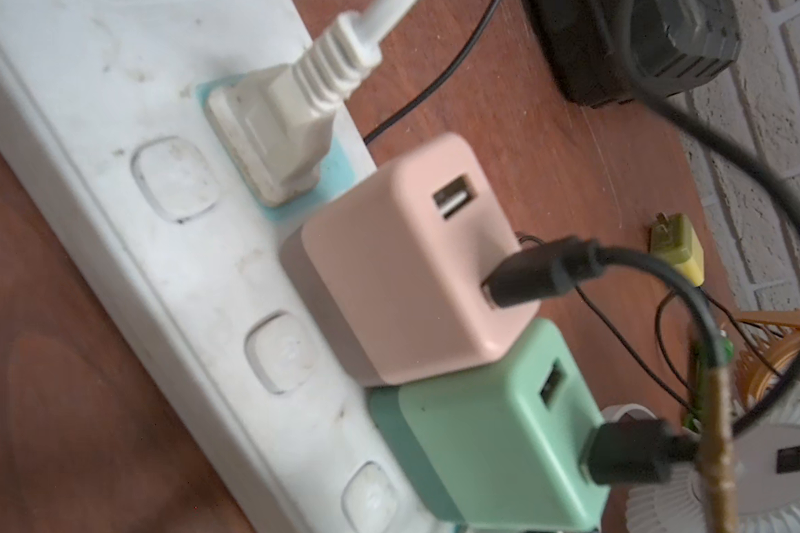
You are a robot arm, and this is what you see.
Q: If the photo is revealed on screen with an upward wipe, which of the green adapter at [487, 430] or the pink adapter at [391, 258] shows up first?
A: the green adapter
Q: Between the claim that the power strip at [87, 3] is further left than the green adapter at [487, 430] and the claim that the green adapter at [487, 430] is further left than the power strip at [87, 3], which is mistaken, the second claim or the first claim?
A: the second claim
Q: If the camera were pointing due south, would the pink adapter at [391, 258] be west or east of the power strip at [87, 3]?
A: west
